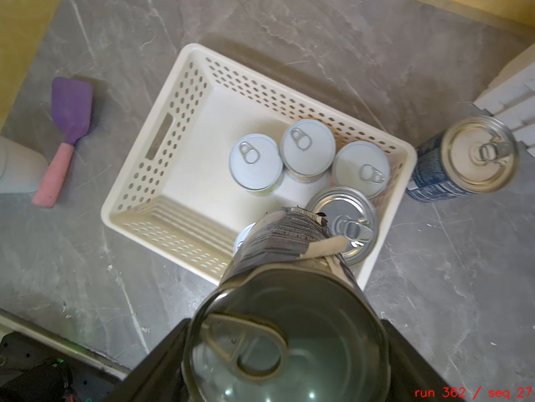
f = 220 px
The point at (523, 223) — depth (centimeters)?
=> 33.0cm
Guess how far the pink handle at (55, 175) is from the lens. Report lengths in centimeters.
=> 38.8cm
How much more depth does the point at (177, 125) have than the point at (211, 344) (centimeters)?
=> 28.1cm
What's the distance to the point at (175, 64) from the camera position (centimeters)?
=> 32.1cm
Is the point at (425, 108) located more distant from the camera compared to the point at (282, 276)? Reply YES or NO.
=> YES
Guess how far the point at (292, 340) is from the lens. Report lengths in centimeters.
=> 7.9cm
